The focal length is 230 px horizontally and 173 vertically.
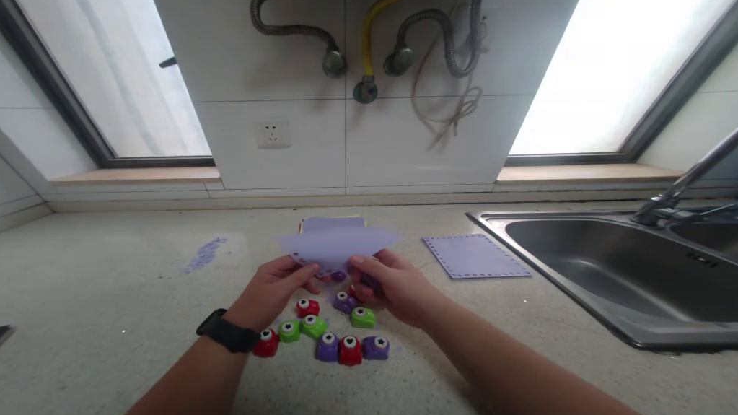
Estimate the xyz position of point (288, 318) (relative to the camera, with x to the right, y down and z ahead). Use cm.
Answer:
(-12.1, 22.0, 32.4)

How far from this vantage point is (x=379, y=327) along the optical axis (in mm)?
326

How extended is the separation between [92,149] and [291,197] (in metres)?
0.742

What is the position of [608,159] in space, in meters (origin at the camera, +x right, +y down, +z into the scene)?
(0.843, -0.228, 0.944)

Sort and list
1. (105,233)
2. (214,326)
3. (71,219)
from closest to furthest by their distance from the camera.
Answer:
1. (214,326)
2. (105,233)
3. (71,219)

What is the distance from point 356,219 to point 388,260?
318mm

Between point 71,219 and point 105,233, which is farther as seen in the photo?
point 71,219

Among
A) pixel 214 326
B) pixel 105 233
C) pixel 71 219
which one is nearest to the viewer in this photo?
pixel 214 326

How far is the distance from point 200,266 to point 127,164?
76.5 centimetres

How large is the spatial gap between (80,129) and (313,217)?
2.820 ft

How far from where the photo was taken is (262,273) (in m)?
0.263

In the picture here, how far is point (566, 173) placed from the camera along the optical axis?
2.660 ft

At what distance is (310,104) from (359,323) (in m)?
0.589

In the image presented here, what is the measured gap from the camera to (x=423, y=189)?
0.699 m

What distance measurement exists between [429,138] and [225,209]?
65.3 cm

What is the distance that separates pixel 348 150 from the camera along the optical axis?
60.5 centimetres

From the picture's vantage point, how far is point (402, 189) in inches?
27.18

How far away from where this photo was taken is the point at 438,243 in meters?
0.526

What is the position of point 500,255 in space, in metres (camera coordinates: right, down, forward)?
(0.261, 0.127, 0.503)

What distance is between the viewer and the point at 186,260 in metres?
0.423

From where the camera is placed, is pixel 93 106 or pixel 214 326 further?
pixel 93 106

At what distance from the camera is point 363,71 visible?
485 millimetres

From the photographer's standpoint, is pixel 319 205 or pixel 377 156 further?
pixel 319 205
